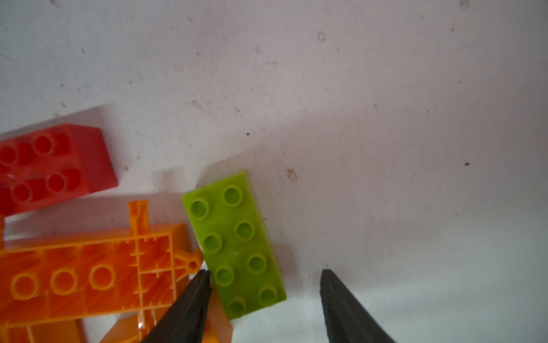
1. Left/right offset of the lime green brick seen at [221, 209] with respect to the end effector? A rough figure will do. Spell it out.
left: two centimetres
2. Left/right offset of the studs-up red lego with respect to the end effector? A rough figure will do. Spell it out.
left: nine centimetres
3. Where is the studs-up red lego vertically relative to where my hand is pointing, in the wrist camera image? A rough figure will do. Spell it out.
up: five centimetres
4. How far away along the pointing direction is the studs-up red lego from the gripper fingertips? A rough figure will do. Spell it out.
two centimetres
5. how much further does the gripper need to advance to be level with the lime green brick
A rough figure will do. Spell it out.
one centimetre
